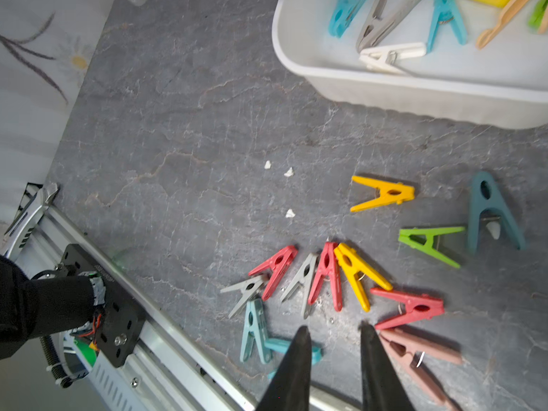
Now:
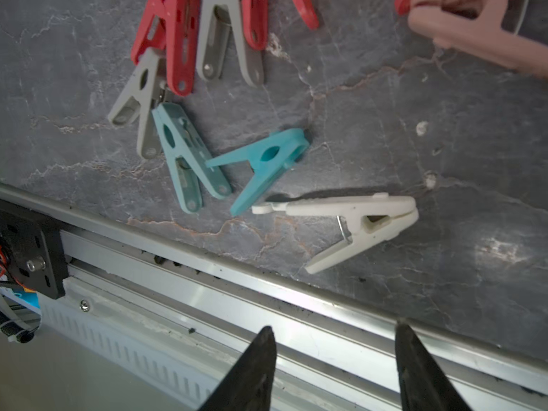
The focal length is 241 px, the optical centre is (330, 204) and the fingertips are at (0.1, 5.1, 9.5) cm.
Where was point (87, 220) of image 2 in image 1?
[168, 324]
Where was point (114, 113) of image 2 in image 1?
[225, 290]
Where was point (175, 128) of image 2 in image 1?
[256, 316]
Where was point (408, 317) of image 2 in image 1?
out of view
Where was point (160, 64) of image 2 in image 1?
[262, 285]
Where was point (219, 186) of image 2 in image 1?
[265, 355]
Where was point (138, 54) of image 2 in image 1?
[253, 274]
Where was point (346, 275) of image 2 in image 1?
out of view
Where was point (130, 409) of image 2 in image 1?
out of view
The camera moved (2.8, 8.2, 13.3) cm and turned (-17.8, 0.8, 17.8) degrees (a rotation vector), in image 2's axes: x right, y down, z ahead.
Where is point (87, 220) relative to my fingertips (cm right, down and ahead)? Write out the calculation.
Same point in image 1: (168, 324)
Lens distortion: small
Corrected for the turn = (168, 324) rotated by (17.8, -0.8, -17.8) degrees = (212, 280)
Disparity in x = 212 - 87 = 125 px
Pixels from centre = 212 - 330 = -118 px
Depth = (focal length * move right - pixels from centre * move ahead) / disparity = (241 * 2.8 - (-118) * 13.3) / 125 = (674.8 - (-1569.4)) / 125 = 2244.2 / 125 = 18.0 cm
Right of the camera: about -18.3 cm
Down from the camera: about 1.2 cm
Offset = (right, down, depth) - fingertips = (-18.3, 1.2, 18.0) - (0.1, 5.1, 9.5) = (-18.4, -3.9, 8.5) cm
Would the fingertips close on that exact spot? no
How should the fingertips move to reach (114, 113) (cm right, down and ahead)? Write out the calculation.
Same point in image 1: (225, 290)
Lens distortion: small
Corrected for the turn = (225, 290) rotated by (17.8, -0.8, -17.8) degrees = (247, 239)
Disparity in x = 247 - 114 = 133 px
Pixels from centre = 247 - 330 = -83 px
Depth = (focal length * move right - pixels from centre * move ahead) / disparity = (241 * 2.8 - (-83) * 13.3) / 133 = (674.8 - (-1103.9)) / 133 = 1778.7 / 133 = 13.4 cm
Right of the camera: about -12.1 cm
Down from the camera: about -4.7 cm
Offset = (right, down, depth) - fingertips = (-12.1, -4.7, 13.4) - (0.1, 5.1, 9.5) = (-12.2, -9.8, 3.9) cm
Would the fingertips close on that exact spot? no
